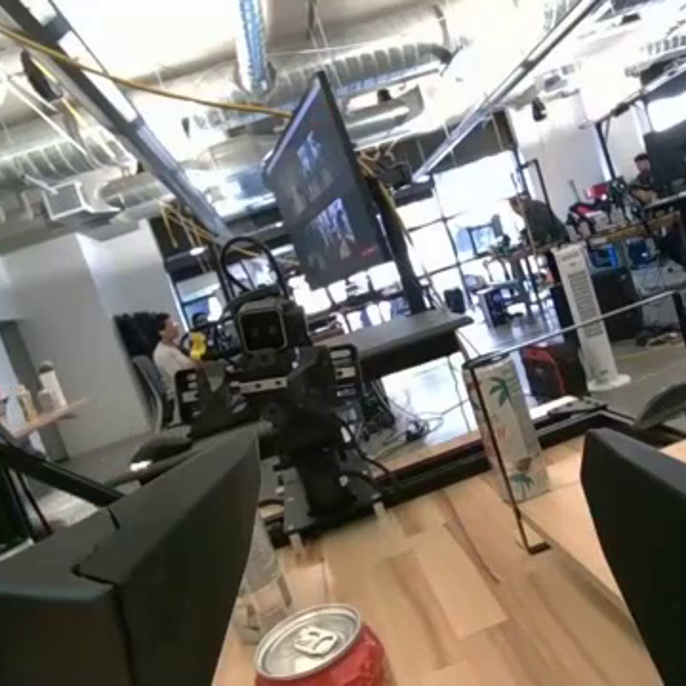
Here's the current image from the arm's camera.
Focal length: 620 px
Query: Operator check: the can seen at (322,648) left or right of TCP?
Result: left
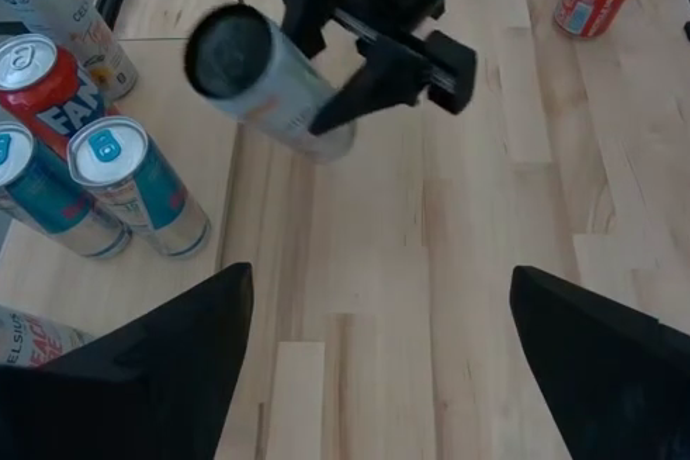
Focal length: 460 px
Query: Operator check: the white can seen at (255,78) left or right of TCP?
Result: left
